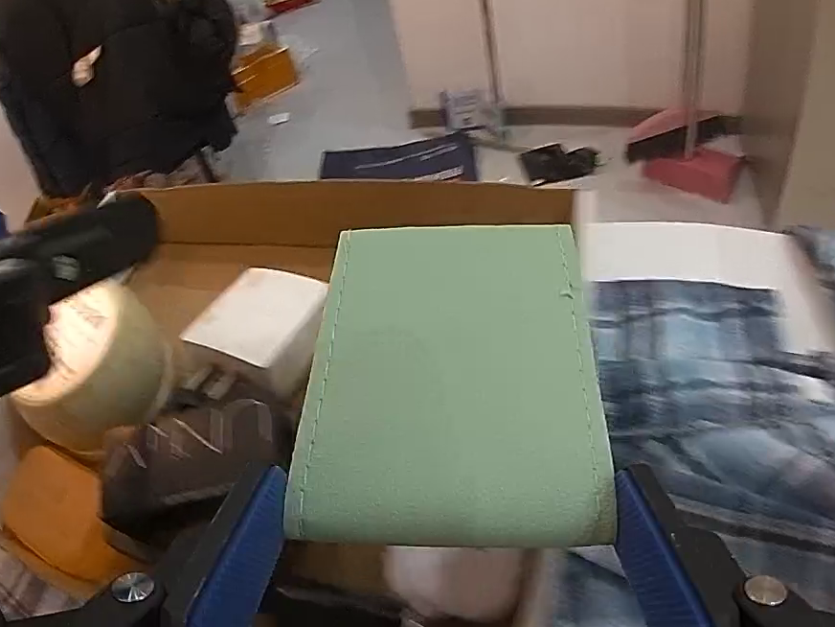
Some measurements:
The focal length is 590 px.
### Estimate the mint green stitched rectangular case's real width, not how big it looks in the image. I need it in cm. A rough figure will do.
Approx. 7 centimeters

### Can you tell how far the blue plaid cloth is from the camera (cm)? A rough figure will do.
Approx. 16 centimeters

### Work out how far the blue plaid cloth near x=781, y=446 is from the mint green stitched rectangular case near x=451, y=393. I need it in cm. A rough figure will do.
Approx. 11 centimeters

